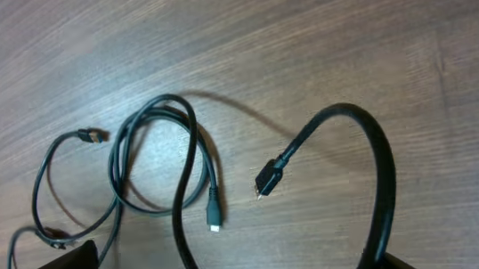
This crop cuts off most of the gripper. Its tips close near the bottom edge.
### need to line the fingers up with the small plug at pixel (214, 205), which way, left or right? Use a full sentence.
To bring the tool in line with the small plug at pixel (214, 205), nudge it left.

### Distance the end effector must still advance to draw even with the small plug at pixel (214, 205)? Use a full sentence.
Depth-wise, along the approach, the small plug at pixel (214, 205) lies in front of the fingers by 167 millimeters.

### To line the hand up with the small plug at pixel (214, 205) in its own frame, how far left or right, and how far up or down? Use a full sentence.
The alignment correction needed for the small plug at pixel (214, 205) in the gripper's frame is 19 millimeters left and 91 millimeters down.

